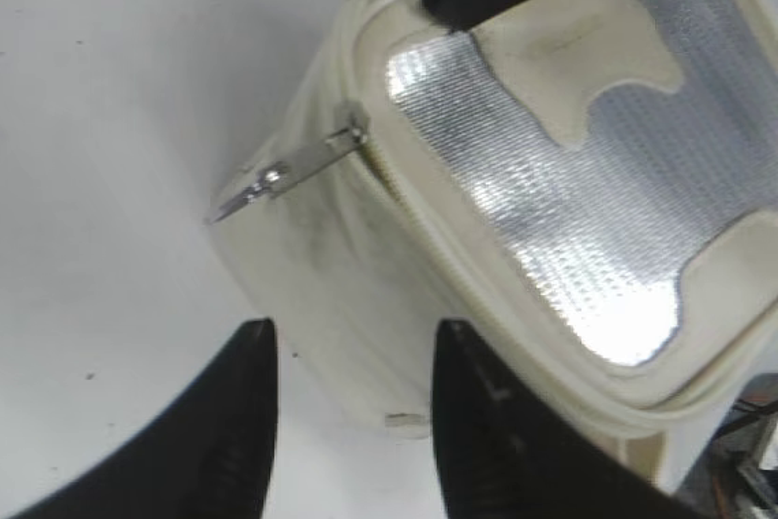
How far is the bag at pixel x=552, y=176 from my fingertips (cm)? 10.0cm
